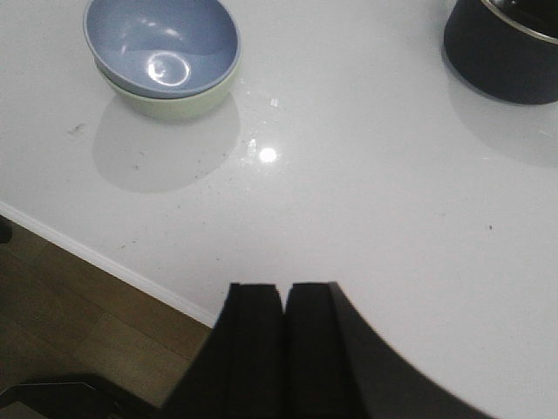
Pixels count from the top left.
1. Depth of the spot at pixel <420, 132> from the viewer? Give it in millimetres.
447
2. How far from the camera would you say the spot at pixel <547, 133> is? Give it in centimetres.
45.5
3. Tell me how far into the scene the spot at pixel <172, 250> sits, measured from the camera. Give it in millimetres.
368
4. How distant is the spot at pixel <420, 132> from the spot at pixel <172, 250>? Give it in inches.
10.9
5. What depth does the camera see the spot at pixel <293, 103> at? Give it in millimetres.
454
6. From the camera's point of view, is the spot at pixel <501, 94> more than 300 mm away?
Yes.
